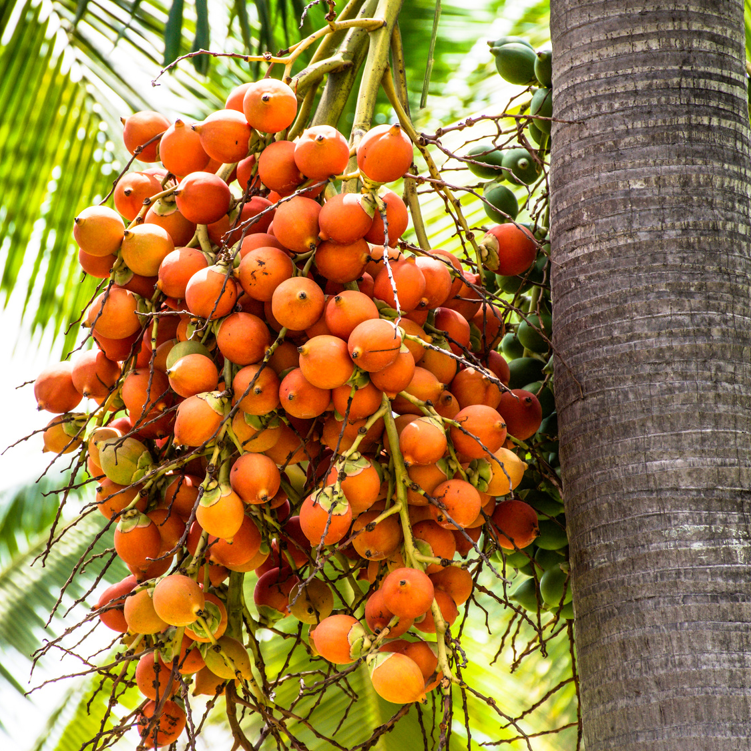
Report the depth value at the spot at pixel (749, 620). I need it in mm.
around 1019 millimetres
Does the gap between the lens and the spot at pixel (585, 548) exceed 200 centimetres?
nope
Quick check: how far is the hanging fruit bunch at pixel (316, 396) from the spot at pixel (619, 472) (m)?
around 0.24 metres
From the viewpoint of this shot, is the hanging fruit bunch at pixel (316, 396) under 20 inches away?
nope
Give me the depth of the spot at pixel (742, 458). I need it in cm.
around 106 centimetres
